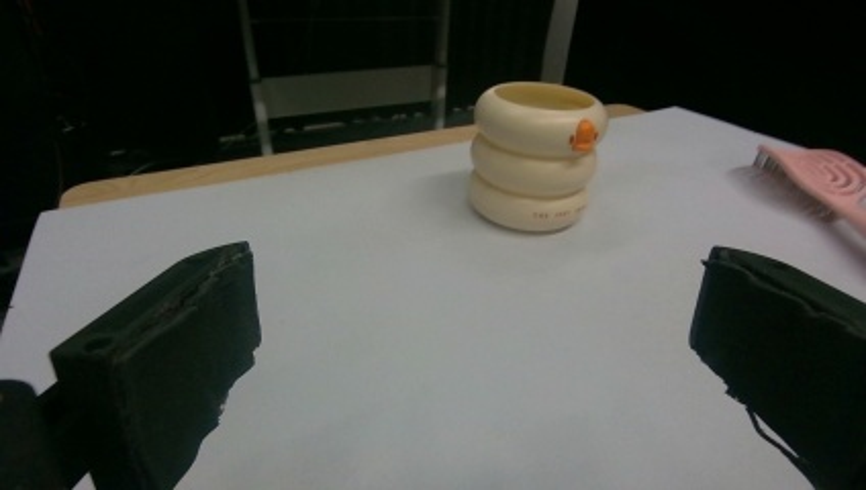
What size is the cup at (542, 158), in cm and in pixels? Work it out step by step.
Actual span ≈ 9.8 cm
Edges: (470, 150), (596, 164)
Span in pixels = √((596 − 470)² + (164 − 150)²) = 127 px
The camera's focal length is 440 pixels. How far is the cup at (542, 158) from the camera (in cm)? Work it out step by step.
Distance from the camera = focal length × actual span / span in pixels = 440 × 9.8 / 127 = 34.0 cm
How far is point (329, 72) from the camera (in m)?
1.689
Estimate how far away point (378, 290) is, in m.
0.292
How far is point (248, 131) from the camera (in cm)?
173.0
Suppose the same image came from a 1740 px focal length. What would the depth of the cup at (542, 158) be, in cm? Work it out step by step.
Distance from the camera = focal length × actual span / span in pixels = 1740 × 9.8 / 127 = 134.3 cm
